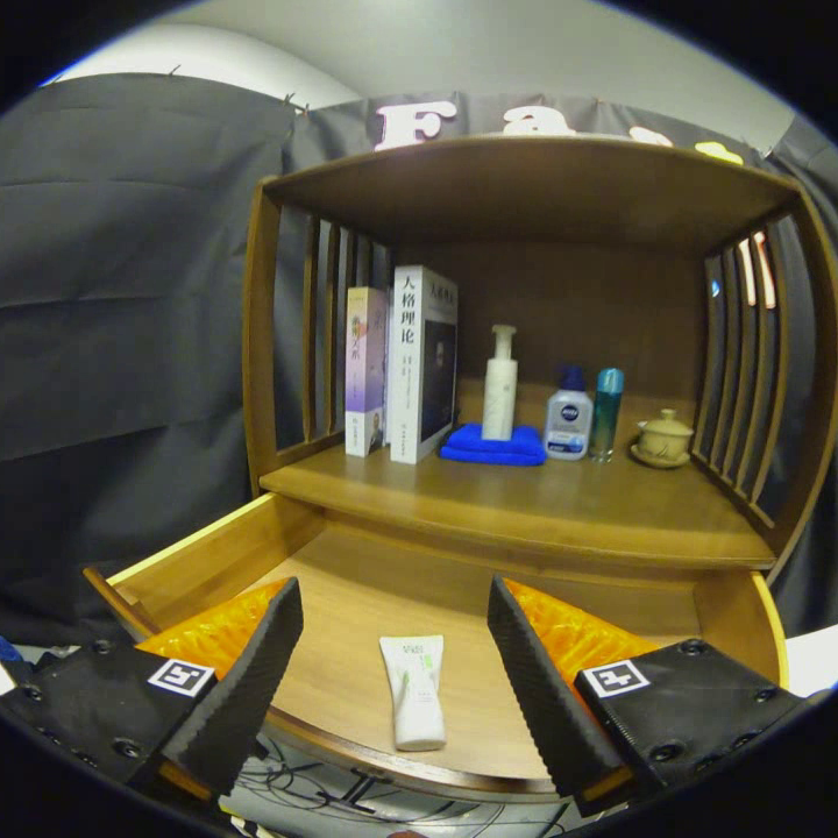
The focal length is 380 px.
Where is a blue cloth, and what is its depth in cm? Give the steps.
Position in the image: (470, 449)
Edge pixels: (445, 442), (543, 447)
Size in the image = √((543 - 445)² + (447 - 442)²) = 98 px
Actual size ≈ 12.3 cm
Depth = focal length · actual size / size in the image = 380 · 12.3 / 98 = 47.7 cm
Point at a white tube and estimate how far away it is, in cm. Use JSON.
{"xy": [413, 653], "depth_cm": 27.6}
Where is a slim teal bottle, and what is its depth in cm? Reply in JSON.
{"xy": [610, 380], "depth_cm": 44.2}
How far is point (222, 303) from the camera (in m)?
0.842
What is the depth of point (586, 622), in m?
0.100
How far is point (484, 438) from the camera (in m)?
0.514
